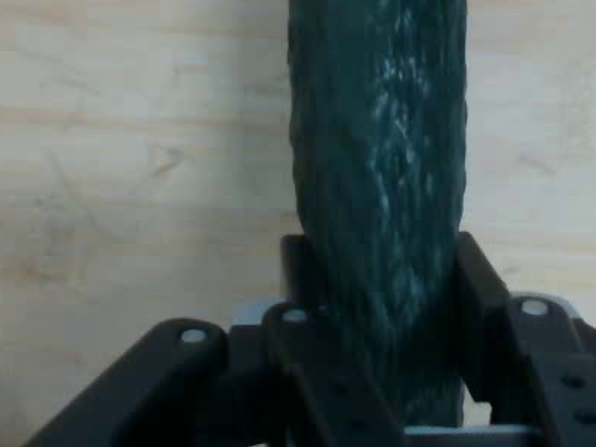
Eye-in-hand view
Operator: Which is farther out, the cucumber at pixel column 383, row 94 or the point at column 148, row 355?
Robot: the cucumber at pixel column 383, row 94
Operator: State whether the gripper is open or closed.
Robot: The gripper is partly open, with its fingers on either side of an object.
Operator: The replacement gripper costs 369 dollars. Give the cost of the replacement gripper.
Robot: 369 dollars
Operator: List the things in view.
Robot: A dark green cucumber, a black gripper and a pale wooden surface are in view.
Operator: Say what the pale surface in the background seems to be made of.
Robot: Light wood
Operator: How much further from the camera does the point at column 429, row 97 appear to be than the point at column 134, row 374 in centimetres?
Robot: 3.4 cm
